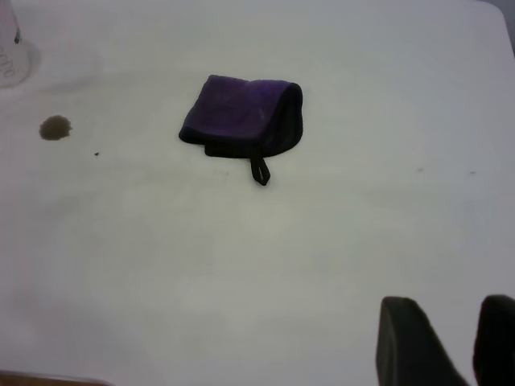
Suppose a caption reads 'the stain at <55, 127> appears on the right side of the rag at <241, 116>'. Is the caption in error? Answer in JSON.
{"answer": "yes"}

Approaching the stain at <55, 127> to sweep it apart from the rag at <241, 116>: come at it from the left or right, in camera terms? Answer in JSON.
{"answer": "right"}

